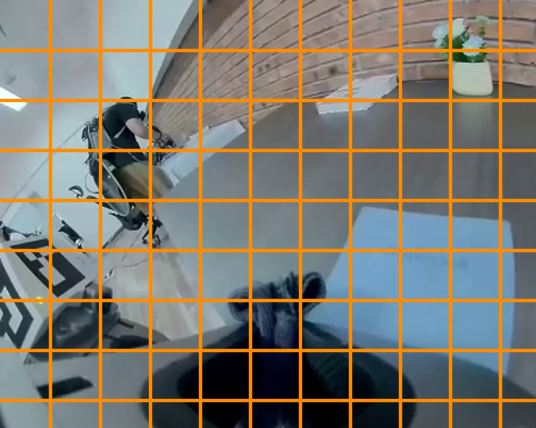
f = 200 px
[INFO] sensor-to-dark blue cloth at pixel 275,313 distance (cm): 9.5
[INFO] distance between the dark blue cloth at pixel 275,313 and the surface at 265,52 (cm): 108.1
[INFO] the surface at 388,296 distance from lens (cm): 13.1
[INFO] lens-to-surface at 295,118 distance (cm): 64.8
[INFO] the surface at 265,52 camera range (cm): 80.0
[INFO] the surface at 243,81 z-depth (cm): 104.8
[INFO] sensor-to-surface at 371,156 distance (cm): 29.0
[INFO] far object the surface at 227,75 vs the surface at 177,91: surface at 177,91
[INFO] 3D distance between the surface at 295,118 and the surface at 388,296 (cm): 65.2
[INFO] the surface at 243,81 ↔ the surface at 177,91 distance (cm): 107.5
